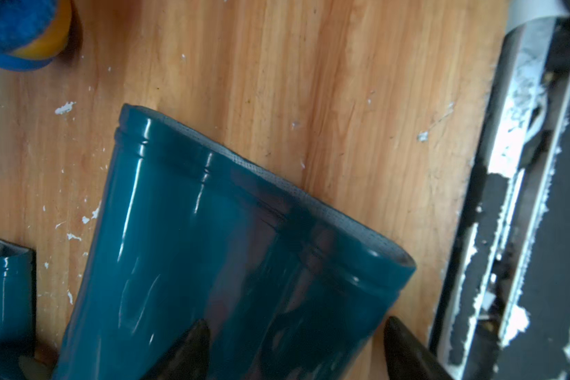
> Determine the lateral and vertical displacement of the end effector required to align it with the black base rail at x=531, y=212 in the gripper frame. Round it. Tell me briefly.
About 3 inches right and 2 inches up.
